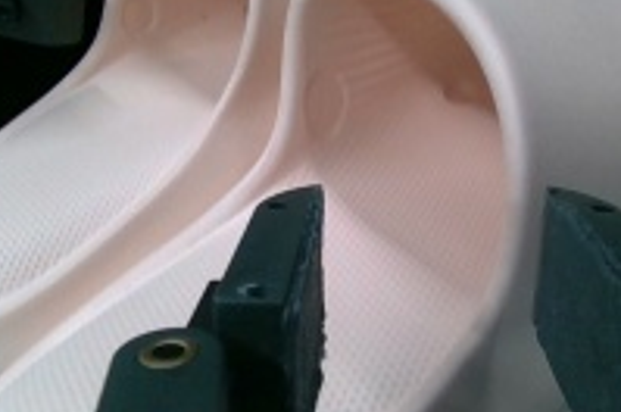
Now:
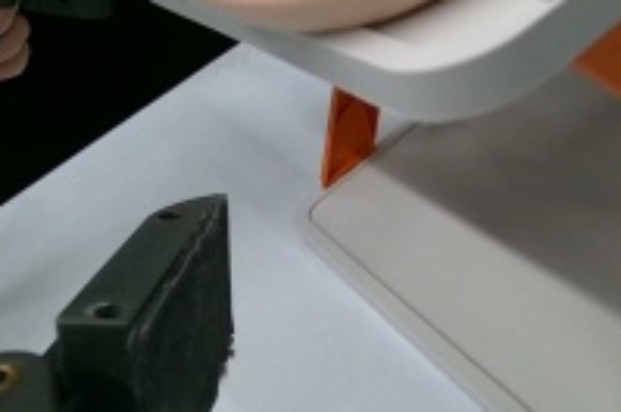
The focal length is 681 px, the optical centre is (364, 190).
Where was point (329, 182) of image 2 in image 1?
hidden
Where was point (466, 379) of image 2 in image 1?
out of view
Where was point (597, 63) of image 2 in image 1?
out of view
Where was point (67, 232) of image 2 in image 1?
out of view
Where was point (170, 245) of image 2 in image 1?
on the gripper
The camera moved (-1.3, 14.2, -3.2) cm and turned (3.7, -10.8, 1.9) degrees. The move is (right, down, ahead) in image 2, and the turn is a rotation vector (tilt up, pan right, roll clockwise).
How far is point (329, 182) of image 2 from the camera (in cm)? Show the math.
In image 1: hidden, so can't triangulate
Depth ≈ 41.2 cm
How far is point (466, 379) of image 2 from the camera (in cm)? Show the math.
In image 1: out of view, so can't triangulate
Depth ≈ 27.4 cm
